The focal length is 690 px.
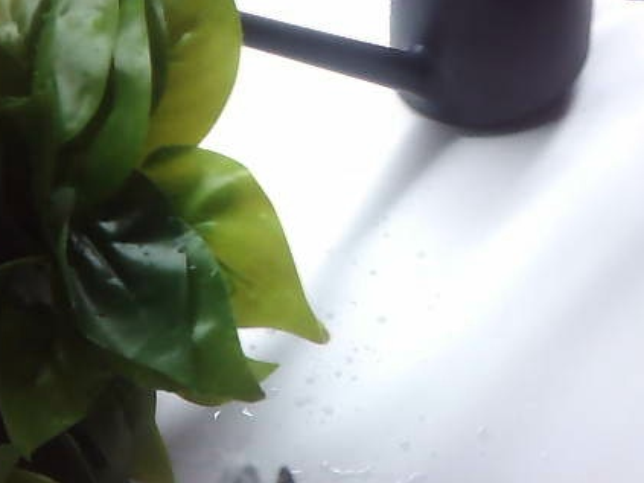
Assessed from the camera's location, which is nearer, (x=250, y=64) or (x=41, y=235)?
(x=41, y=235)

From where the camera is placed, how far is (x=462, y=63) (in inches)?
17.58

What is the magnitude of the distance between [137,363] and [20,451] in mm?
35

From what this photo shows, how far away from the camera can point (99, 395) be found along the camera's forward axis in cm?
19.3

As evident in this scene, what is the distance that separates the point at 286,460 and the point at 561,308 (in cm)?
17.9

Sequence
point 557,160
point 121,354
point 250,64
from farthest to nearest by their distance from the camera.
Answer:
point 250,64, point 557,160, point 121,354

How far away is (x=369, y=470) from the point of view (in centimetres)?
36.4

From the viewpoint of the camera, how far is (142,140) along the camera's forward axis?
0.610 ft

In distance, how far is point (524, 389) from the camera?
0.380 metres

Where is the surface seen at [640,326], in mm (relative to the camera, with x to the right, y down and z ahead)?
(181, 48, 394)

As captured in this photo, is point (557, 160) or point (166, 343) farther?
point (557, 160)

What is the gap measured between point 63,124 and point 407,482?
0.259 metres

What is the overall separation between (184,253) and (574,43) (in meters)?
0.366

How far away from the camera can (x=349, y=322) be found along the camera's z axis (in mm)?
409

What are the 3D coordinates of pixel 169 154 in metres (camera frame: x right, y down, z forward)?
(-0.045, -0.026, 0.204)

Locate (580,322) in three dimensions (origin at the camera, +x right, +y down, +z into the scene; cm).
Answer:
(14.9, 4.6, 39.8)

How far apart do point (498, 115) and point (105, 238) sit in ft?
1.138

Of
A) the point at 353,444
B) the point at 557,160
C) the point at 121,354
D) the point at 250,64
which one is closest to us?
the point at 121,354

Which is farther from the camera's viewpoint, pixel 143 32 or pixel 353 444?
pixel 353 444

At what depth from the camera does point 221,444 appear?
378 millimetres

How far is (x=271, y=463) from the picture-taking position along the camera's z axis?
1.214 feet

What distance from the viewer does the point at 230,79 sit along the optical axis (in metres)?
0.206
